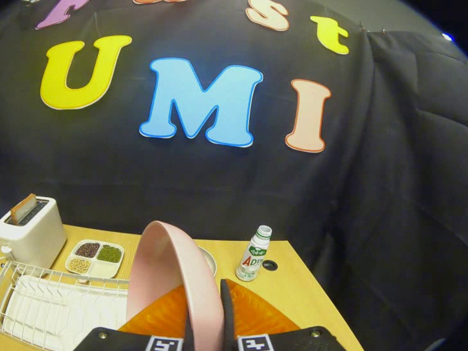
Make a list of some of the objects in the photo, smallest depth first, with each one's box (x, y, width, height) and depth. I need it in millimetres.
white divided tray: [65, 239, 60, 39]; 473 mm
white bottle: [236, 225, 36, 56]; 499 mm
blue letter: [139, 58, 124, 89]; 562 mm
orange letter: [285, 79, 46, 74]; 651 mm

